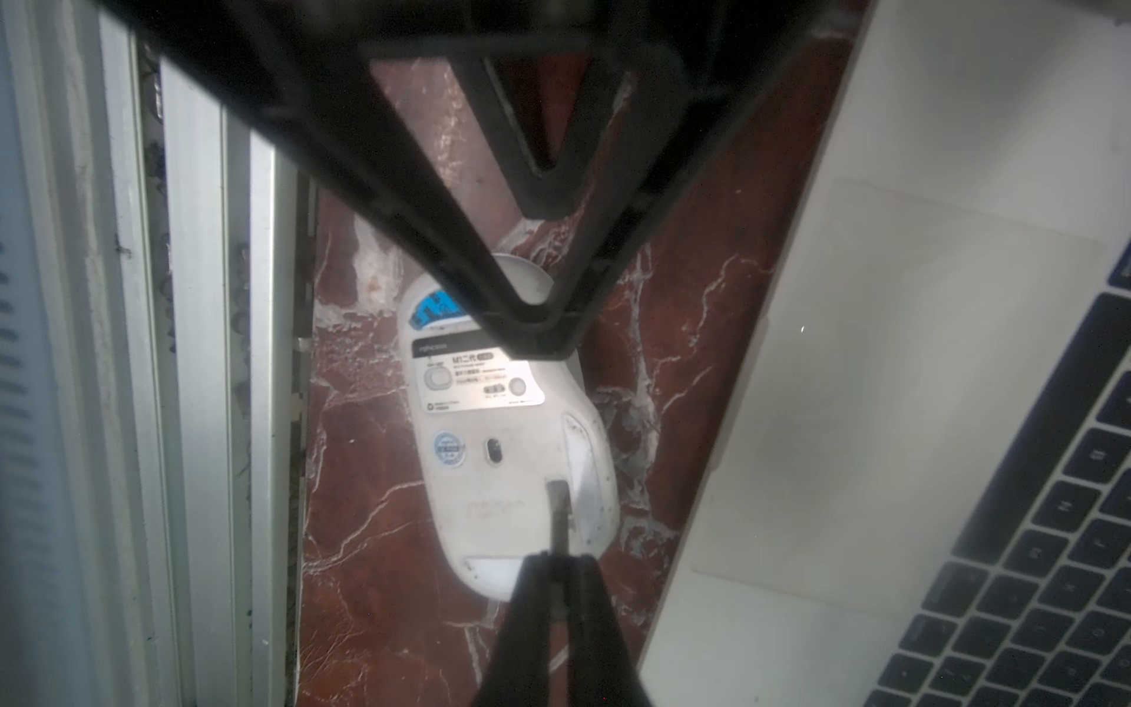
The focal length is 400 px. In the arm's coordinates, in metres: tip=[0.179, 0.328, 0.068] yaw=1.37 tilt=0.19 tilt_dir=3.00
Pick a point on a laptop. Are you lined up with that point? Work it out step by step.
Laptop: pixel (901, 561)
Spot straight below the gripper: (559, 505)
Gap right in the image ~ 0.128 m
Gap up in the image ~ -0.035 m
Image right, in the arm's axes = (cos(yaw), sin(yaw)) = (cos(1.37), sin(1.37)) = (0.199, 0.980)
Image up, in the arm's axes = (-sin(yaw), cos(yaw)) = (-0.980, 0.199)
Move = gap right * image right + gap up * image up = 0.128 * (0.199, 0.980) + (-0.035) * (-0.980, 0.199) = (0.060, 0.118) m
New position = tip + move = (0.179, 0.328) + (0.060, 0.118) = (0.239, 0.446) m
Distance to move = sqrt(0.060**2 + 0.118**2) = 0.132 m
Lined up (within 0.02 m)? 0.132 >= 0.02, so no
